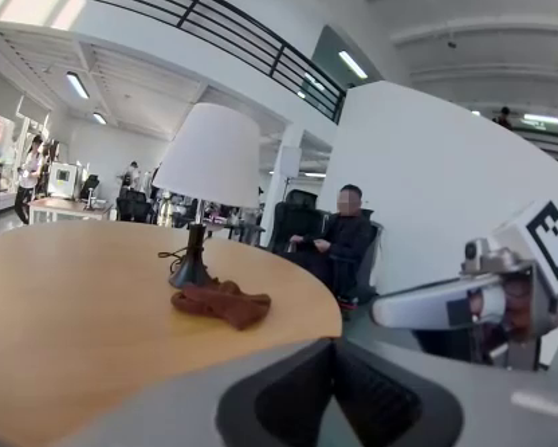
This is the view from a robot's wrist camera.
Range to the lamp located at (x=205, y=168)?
Approx. 0.322 m
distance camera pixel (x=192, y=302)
Approx. 0.310 m
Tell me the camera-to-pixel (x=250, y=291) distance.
Approx. 0.465 m
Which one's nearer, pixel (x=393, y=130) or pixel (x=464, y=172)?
Pixel (x=464, y=172)
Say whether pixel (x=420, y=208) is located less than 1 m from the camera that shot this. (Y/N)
N
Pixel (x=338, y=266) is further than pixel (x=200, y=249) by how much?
Approx. 1.105 m
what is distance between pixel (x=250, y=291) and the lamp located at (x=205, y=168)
Approx. 0.289 m
